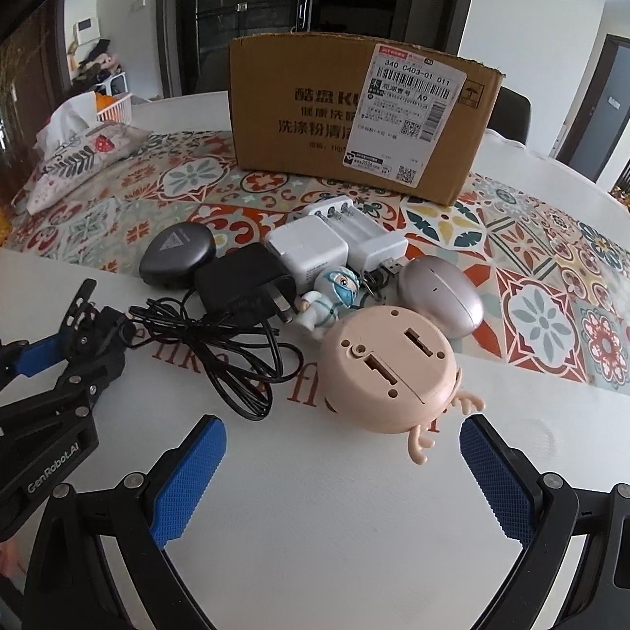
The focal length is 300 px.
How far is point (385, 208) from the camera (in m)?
0.26
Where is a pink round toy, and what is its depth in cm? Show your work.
Pixel: (390, 375)
Edges: (340, 320), (433, 420)
Size in pixels = √((433 − 340)² + (420 − 320)²) = 137 px
Real size ≈ 6.7 cm
Distance = focal length × real size / size in pixels = 300 × 6.7 / 137 = 14.7 cm
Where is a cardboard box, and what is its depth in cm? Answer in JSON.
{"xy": [299, 90], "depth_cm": 19.0}
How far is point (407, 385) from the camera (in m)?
0.13
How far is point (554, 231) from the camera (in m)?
0.29
